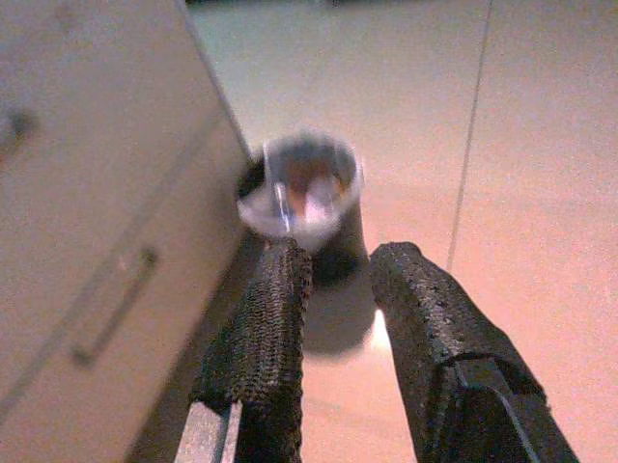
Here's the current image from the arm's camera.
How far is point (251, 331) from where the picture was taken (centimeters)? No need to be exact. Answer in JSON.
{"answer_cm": 7}
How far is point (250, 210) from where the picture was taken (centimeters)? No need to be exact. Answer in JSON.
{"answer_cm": 74}
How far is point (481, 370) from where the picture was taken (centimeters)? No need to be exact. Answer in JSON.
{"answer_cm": 6}
